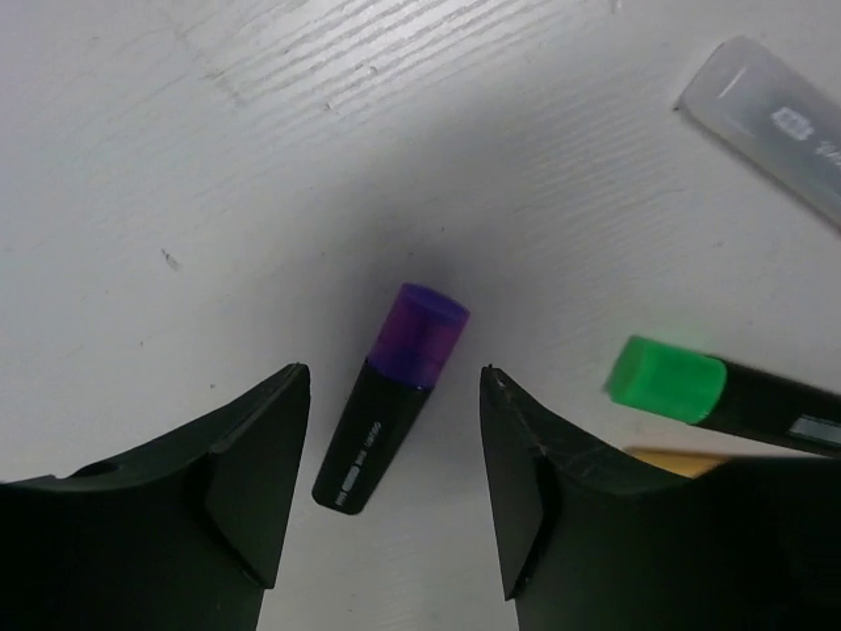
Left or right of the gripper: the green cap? right
